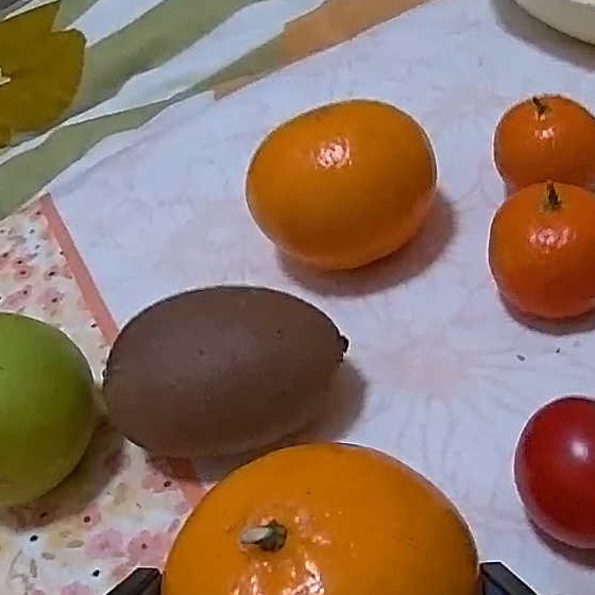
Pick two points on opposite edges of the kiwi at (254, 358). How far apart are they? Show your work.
Real size: about 6.3 cm
Opposite edges: (111, 419), (335, 324)
Apparent size = sqrt((335 - 111)^2 + (419 - 324)^2) = 243 px
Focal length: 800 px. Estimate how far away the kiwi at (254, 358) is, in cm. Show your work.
Depth = focal length * real size / apparent size = 800 * 6.3 / 243 = 20.7 cm
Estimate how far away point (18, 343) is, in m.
0.205
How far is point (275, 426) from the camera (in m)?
0.200
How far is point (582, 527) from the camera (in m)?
0.159
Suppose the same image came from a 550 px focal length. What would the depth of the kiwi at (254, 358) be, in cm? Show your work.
Depth = focal length * real size / apparent size = 550 * 6.3 / 243 = 14.3 cm
